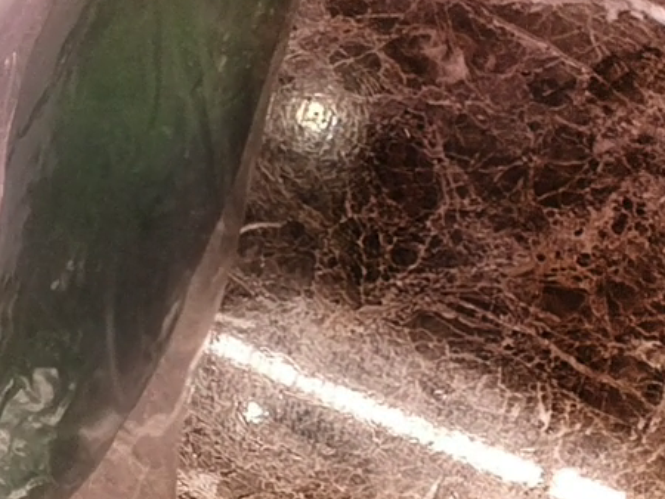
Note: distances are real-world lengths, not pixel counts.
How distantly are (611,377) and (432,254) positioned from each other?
0.063 meters

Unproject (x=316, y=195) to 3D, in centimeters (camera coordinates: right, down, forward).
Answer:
(-0.5, -1.7, 15.6)

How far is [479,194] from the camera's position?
0.137m

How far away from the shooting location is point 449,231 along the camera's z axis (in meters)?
0.141

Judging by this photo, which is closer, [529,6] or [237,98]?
[529,6]

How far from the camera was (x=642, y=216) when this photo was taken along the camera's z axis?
11.9 cm

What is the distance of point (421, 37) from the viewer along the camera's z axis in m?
0.138

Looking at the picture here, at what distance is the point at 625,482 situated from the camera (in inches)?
4.85

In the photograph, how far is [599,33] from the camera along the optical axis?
0.388 ft

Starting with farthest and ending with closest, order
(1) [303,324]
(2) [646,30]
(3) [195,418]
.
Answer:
(3) [195,418] → (1) [303,324] → (2) [646,30]

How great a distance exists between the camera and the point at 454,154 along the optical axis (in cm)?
13.8

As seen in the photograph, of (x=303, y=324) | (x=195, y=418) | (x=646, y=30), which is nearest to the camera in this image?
(x=646, y=30)

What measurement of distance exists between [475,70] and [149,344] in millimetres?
150

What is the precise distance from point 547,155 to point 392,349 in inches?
2.83

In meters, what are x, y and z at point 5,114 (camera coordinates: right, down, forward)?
(-0.147, -0.064, 0.191)

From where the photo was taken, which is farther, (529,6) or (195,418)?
(195,418)

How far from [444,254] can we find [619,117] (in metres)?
0.063

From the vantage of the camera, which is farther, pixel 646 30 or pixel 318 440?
pixel 318 440

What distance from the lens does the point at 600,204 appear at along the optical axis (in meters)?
0.123

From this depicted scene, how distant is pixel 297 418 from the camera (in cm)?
16.5

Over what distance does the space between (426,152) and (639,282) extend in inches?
2.74

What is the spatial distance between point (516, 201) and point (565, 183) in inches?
0.57

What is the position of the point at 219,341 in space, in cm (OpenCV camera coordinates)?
(-4.0, 3.3, 17.5)
